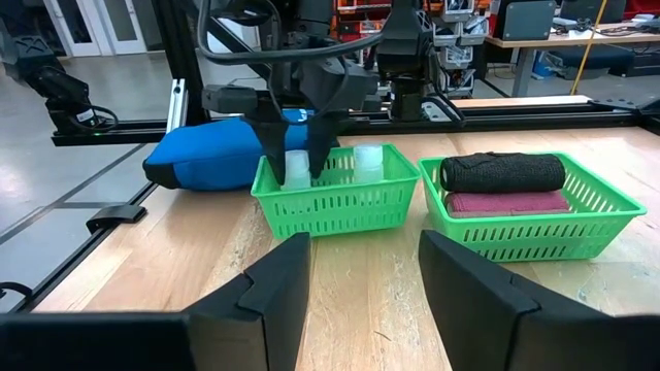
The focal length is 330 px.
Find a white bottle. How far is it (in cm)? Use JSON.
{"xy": [367, 153], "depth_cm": 35.9}
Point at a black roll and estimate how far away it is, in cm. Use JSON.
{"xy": [480, 173], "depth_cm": 30.1}
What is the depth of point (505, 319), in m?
0.061
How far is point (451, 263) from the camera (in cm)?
8.1
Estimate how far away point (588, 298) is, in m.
0.249
